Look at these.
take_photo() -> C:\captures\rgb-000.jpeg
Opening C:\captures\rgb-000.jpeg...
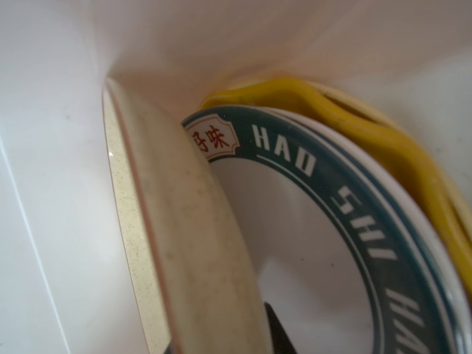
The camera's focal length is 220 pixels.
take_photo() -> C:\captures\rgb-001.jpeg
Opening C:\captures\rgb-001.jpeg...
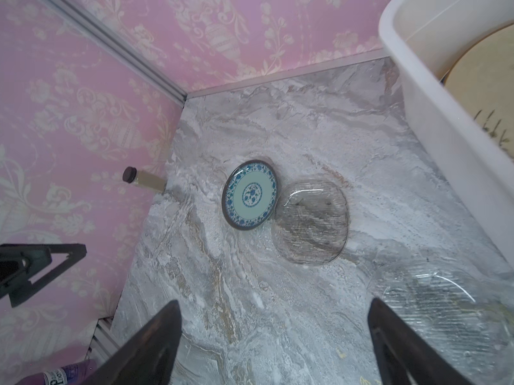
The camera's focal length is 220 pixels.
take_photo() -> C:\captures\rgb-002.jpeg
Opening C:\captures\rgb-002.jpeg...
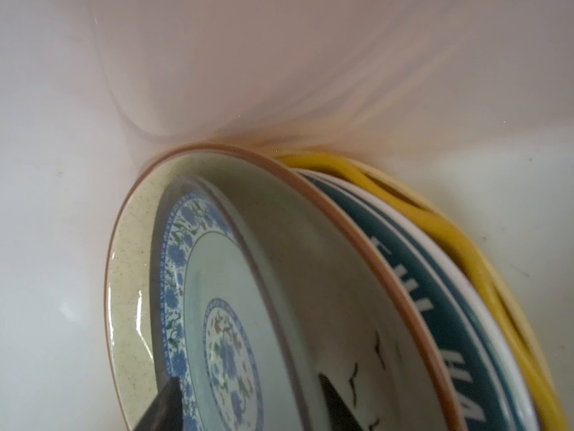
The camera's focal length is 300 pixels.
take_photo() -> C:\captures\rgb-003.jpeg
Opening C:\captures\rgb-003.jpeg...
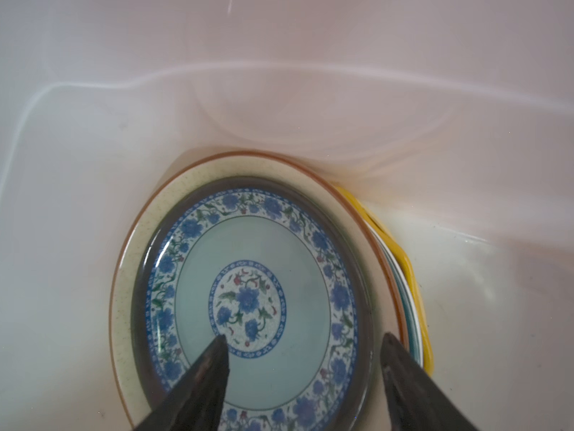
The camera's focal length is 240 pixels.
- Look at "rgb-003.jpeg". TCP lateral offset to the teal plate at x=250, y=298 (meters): left: 0.030
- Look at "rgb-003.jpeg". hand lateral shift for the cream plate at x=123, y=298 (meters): left: 0.116
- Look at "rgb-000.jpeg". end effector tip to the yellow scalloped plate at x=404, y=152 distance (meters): 0.088
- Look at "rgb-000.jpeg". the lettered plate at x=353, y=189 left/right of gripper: right
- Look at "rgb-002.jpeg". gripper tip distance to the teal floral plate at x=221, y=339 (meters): 0.043
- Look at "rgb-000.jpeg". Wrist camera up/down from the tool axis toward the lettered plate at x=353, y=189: up
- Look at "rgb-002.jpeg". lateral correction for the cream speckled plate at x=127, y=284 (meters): left: 0.065
